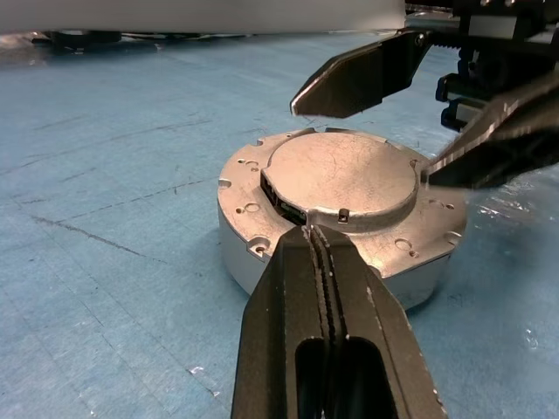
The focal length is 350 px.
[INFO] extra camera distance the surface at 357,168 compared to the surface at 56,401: 40mm.
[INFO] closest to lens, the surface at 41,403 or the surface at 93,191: The surface at 41,403.
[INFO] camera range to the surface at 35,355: 105mm.
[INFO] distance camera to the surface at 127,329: 116mm.
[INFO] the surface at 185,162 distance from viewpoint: 216mm.
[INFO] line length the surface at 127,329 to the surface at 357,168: 102mm.
